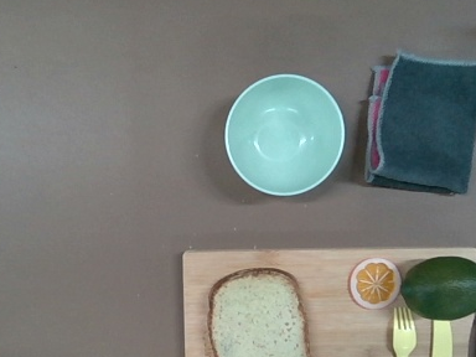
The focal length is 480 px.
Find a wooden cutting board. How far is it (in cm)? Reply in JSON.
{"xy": [350, 336], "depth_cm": 54.5}
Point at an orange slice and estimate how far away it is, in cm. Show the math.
Pixel: (374, 282)
Endpoints: (375, 258), (375, 308)
Size in the image = 308 - 258 = 50 px
Physical size: about 5.6 cm
Distance = focal length * physical size / size in the image = 480 * 5.6 / 50 = 53.8 cm
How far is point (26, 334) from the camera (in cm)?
57.1
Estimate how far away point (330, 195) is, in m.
0.540
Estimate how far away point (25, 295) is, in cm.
56.5
